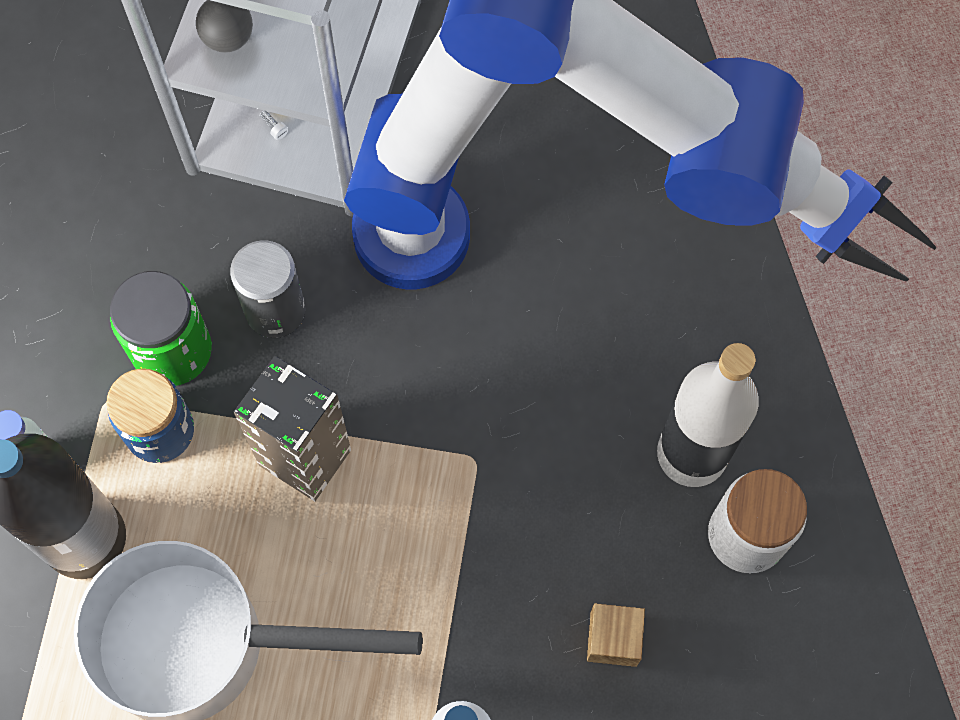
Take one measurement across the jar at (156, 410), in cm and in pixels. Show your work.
Actual size ~ 7.2 cm
Opposite edges: (120, 435), (180, 395)
Apparent size = sqrt((180 - 120)**2 + (435 - 395)**2) = 72 px
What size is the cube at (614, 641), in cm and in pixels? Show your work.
Actual size ~ 5.7 cm
Opposite edges: (613, 663), (618, 606)
Apparent size = sqrt((618 - 613)**2 + (663 - 606)**2) = 57 px
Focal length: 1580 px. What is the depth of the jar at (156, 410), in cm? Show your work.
Depth = focal length * actual size / apparent size = 1580 * 7.2 / 72 = 158.0 cm
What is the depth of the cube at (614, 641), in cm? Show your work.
Depth = focal length * actual size / apparent size = 1580 * 5.7 / 57 = 158.0 cm
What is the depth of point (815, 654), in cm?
161.2
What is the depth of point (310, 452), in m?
1.53
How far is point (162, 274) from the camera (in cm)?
160.5
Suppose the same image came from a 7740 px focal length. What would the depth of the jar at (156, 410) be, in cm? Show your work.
Depth = focal length * actual size / apparent size = 7740 * 7.2 / 72 = 774.0 cm
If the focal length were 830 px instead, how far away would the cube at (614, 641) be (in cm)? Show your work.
Depth = focal length * actual size / apparent size = 830 * 5.7 / 57 = 83.0 cm
